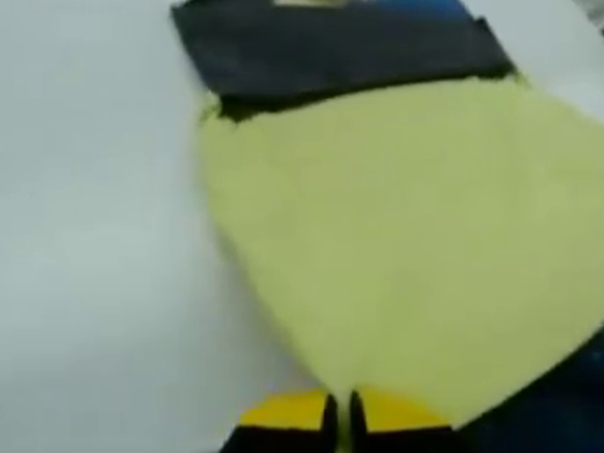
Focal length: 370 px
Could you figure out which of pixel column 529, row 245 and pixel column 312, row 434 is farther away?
Pixel column 529, row 245
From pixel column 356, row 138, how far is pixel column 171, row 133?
About 5.3 inches
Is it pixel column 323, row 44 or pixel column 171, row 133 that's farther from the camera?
Pixel column 323, row 44
